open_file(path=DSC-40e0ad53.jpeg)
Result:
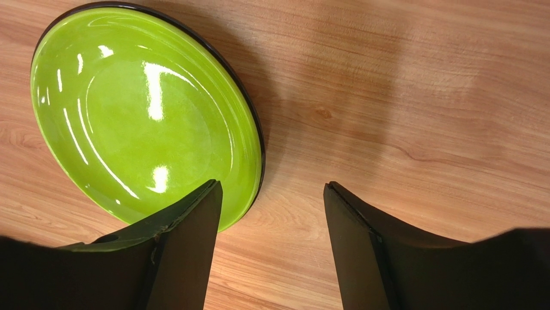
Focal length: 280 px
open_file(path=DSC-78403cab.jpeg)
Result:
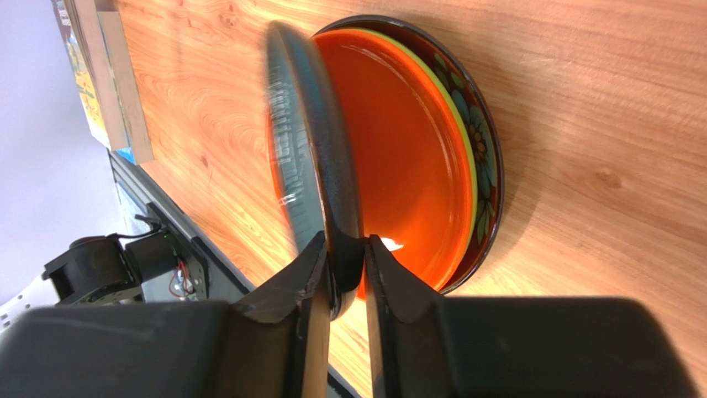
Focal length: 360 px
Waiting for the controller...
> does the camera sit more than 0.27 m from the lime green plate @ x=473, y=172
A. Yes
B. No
B
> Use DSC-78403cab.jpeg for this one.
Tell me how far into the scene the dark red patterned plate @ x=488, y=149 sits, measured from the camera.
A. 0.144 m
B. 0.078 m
A
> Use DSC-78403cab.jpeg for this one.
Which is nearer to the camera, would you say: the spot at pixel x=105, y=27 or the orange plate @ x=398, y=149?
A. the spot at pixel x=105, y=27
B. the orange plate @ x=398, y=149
B
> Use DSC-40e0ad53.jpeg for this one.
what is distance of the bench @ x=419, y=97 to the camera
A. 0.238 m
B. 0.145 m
B
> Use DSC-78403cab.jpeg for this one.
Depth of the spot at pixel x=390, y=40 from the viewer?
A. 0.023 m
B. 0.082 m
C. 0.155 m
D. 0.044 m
C
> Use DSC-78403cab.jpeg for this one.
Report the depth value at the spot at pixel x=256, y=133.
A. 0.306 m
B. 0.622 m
A
